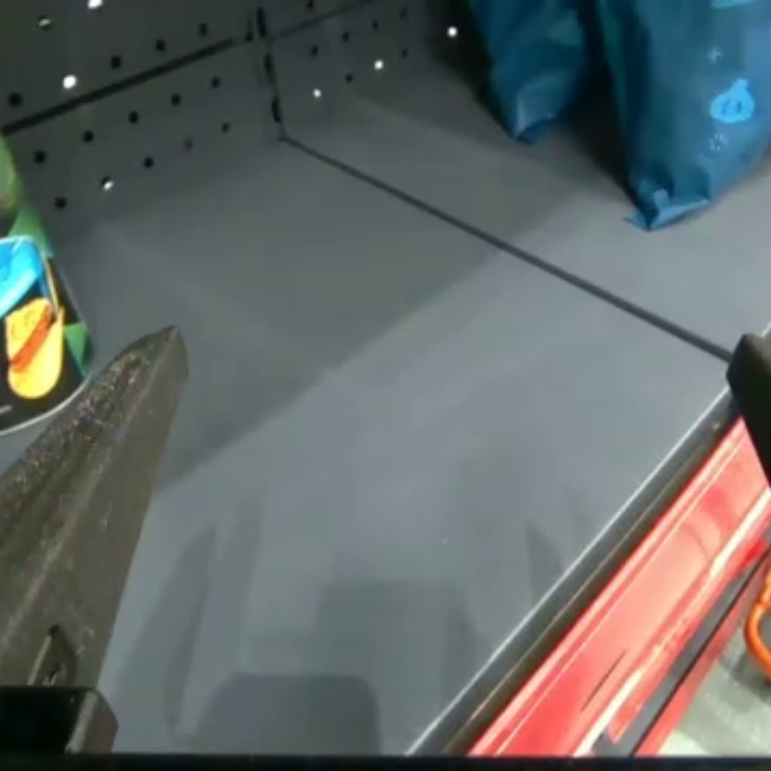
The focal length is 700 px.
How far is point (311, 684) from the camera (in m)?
0.196
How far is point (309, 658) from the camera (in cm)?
20.1
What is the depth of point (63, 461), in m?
0.092
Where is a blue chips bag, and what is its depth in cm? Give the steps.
Pixel: (542, 52)
Endpoints: (492, 70), (594, 62)
Apparent span = √((594 - 492)² + (70 - 62)²) = 102 px
Real span ≈ 5.6 cm
Distance from the camera = focal length × real span / apparent span = 700 × 5.6 / 102 = 38.4 cm
